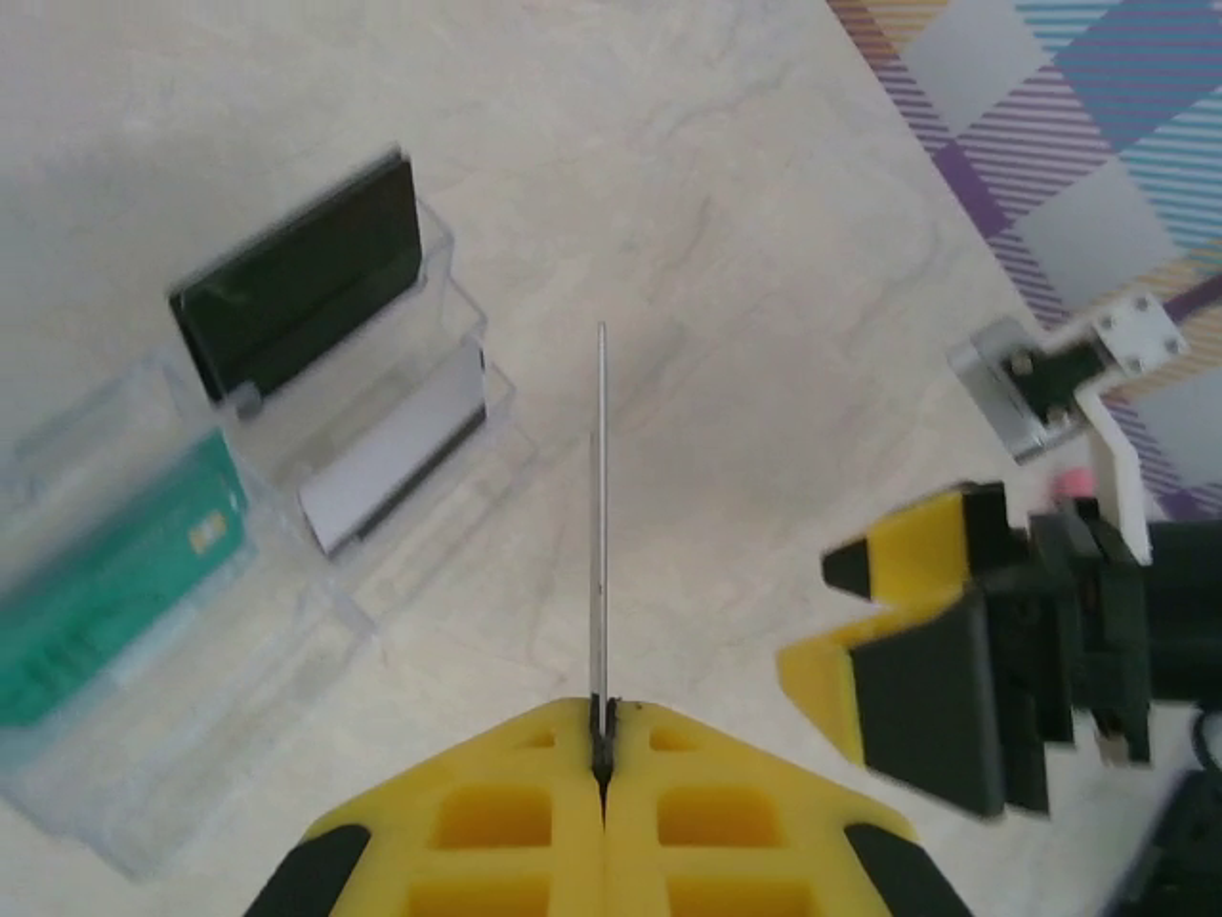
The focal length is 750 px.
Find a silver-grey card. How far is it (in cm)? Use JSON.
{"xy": [411, 440], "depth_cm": 26.6}
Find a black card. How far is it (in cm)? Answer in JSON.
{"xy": [306, 277], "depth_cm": 22.0}
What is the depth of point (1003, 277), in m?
0.571
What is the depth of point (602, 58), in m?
0.458
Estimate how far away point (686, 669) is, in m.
0.349
